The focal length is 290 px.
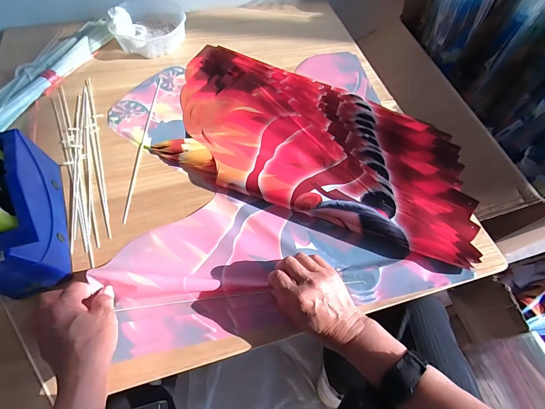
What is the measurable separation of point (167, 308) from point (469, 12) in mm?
856

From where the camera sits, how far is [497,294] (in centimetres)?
51.2

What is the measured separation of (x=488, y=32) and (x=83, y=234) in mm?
996

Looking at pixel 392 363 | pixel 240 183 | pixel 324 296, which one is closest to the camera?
pixel 392 363

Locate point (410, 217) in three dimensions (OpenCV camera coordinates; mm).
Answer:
(206, 20, 427)

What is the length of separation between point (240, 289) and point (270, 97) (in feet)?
1.180

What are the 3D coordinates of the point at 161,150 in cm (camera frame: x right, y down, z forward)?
(-19.0, -9.3, 49.0)

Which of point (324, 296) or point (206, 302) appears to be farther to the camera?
point (206, 302)

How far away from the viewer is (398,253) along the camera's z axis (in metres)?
0.424

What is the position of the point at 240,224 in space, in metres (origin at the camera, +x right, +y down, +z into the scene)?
(-0.050, 0.031, 0.438)

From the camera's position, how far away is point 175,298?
0.380 meters

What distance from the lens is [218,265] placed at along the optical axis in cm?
40.6

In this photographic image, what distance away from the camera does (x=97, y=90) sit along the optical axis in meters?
0.561

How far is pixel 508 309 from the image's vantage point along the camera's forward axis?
1.624ft

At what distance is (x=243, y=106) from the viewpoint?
0.550 m

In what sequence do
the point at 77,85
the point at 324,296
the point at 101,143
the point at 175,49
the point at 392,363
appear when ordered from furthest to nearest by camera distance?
the point at 175,49 → the point at 77,85 → the point at 101,143 → the point at 324,296 → the point at 392,363

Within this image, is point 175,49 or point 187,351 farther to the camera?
point 175,49

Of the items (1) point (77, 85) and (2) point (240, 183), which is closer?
(2) point (240, 183)

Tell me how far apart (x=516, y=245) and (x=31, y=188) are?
53.97 inches

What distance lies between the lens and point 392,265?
41.5cm

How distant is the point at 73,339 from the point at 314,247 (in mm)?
306

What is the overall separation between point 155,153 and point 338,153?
0.315 meters

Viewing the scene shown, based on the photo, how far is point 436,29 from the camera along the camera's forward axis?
0.691 meters
